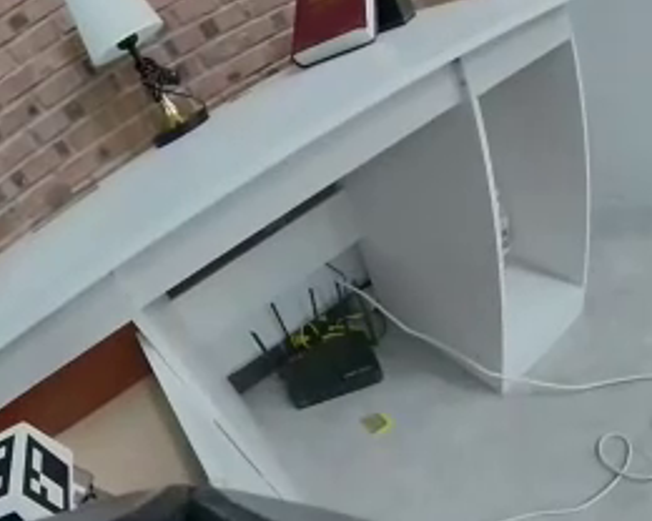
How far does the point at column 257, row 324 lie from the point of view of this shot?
About 101.2 cm
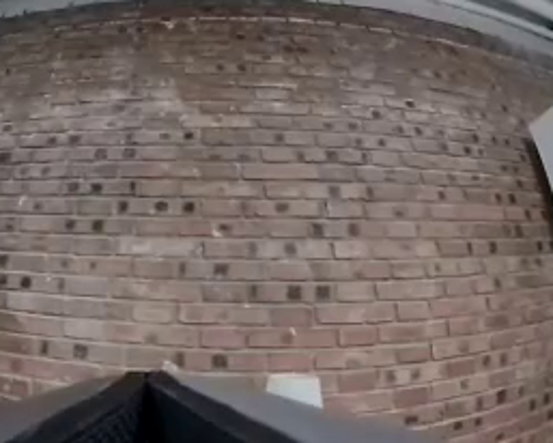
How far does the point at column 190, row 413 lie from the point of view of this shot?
About 8.3 cm
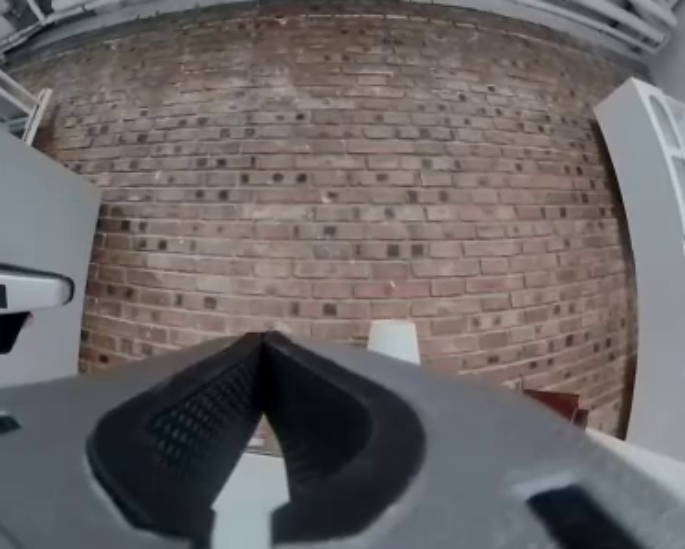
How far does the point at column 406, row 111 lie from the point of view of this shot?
About 91.8 cm
